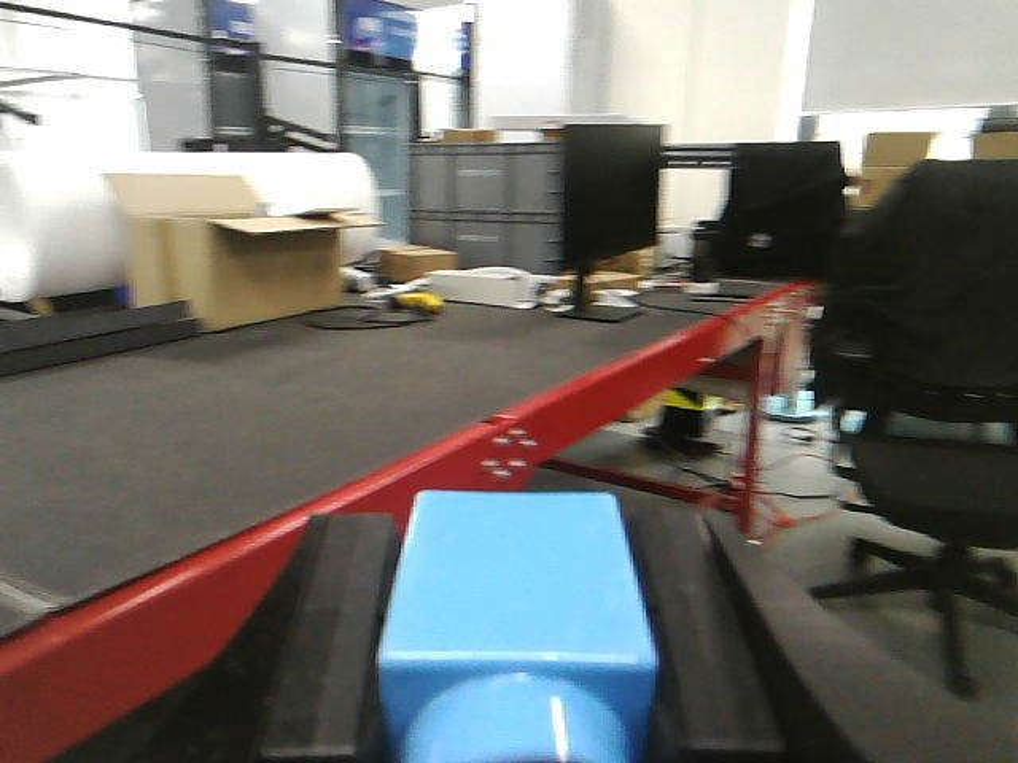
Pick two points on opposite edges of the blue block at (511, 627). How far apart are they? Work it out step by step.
Real span ≈ 2.9 cm
Edges: (384, 627), (648, 627)
Span in pixels = 648 - 384 = 264 px
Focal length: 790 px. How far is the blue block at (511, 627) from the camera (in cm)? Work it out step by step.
Distance from the camera = focal length · real span / span in pixels = 790 · 2.9 / 264 = 8.7 cm
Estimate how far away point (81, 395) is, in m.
1.280
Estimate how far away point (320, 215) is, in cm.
186.8
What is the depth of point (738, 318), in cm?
188.6
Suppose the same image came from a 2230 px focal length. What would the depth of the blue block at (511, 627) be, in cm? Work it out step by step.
Distance from the camera = focal length · real span / span in pixels = 2230 · 2.9 / 264 = 24.5 cm
